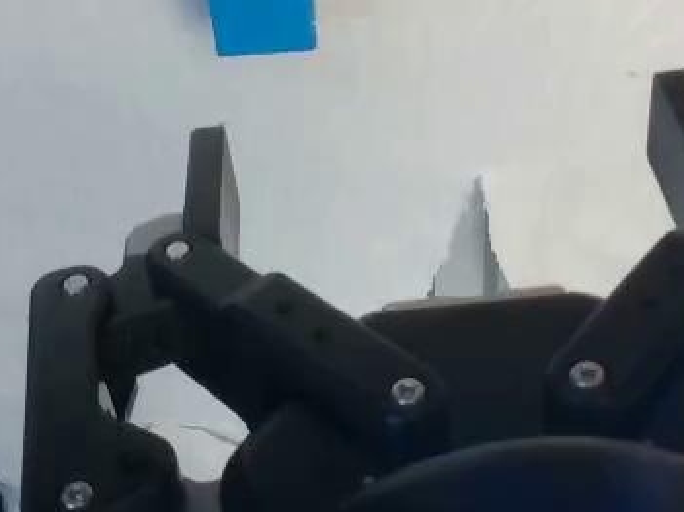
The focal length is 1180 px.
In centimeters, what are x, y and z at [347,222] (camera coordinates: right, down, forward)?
(0.4, -2.0, 72.4)

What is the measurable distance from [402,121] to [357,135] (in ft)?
0.086

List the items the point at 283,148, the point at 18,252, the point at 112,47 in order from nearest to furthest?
the point at 112,47 → the point at 283,148 → the point at 18,252

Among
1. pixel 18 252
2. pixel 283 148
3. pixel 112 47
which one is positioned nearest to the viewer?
pixel 112 47

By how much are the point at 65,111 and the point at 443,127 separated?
21.2cm

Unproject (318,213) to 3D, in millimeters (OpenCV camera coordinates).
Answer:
(-14, -26, 717)

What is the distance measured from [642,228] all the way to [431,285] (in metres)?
0.131

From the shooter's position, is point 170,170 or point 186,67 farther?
point 170,170

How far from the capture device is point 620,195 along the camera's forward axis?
0.716 m

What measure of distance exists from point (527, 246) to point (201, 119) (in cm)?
22.1

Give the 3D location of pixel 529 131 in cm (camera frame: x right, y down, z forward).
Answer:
(10.4, -7.0, 67.7)

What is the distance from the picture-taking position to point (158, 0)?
60.7 centimetres

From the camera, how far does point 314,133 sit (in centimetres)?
67.2

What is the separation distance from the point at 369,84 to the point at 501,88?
0.235 feet

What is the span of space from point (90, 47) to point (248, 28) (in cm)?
11.0

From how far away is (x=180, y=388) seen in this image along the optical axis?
0.834m

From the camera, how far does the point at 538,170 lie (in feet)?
2.290

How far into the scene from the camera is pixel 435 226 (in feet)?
2.391

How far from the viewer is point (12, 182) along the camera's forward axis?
0.691 meters

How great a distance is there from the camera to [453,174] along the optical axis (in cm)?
69.8

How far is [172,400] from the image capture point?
84.4 cm

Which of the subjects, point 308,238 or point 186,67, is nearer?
point 186,67

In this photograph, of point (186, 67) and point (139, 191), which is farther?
point (139, 191)
